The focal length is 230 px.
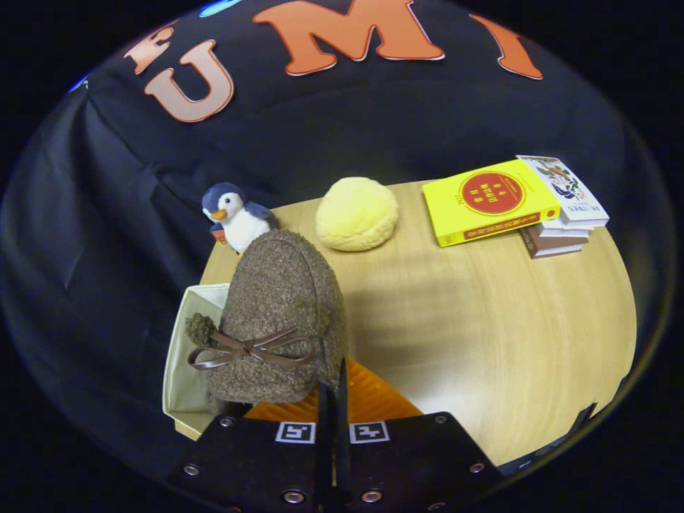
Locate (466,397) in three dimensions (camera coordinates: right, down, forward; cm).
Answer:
(20.1, 25.2, 26.6)

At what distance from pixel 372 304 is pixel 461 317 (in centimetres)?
16.6

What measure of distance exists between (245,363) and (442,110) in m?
0.619

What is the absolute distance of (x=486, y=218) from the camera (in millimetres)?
376

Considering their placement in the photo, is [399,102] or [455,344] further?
[399,102]

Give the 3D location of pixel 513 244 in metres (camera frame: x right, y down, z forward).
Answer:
(0.357, -0.034, 0.393)

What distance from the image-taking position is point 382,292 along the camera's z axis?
1.418 ft

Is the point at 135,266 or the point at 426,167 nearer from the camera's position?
the point at 426,167

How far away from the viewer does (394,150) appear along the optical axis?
1.795ft

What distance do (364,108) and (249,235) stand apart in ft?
1.480

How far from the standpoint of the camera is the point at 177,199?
0.793 m

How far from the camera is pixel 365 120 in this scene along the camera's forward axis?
479 mm

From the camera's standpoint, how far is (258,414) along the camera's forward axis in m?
0.075

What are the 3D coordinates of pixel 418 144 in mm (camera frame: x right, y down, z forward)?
(197, -329, 514)

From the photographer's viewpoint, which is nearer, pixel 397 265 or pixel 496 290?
pixel 496 290

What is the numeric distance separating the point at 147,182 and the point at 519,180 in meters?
1.214

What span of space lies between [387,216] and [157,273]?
3.137 feet

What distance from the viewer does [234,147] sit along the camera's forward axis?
609 mm

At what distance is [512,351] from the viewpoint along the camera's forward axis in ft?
0.912

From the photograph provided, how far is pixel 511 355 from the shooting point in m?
0.274

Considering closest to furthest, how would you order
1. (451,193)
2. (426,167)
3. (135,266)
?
(451,193)
(426,167)
(135,266)

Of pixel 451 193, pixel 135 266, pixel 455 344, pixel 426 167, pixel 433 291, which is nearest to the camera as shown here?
pixel 455 344

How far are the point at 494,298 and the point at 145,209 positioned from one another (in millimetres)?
1167
